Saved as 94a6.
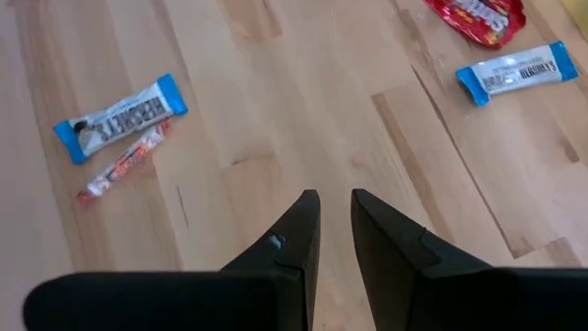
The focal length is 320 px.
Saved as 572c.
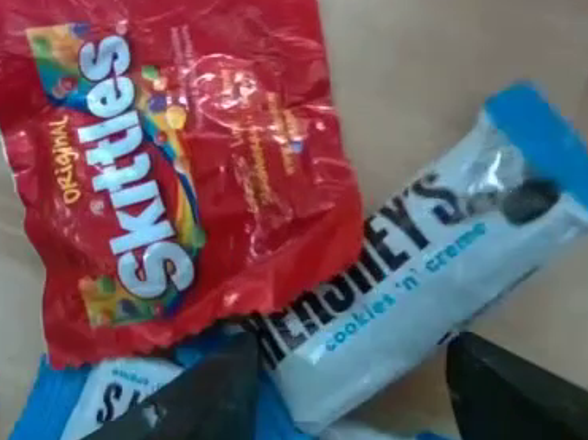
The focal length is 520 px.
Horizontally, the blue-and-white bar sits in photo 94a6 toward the left.
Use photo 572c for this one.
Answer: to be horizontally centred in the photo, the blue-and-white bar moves left.
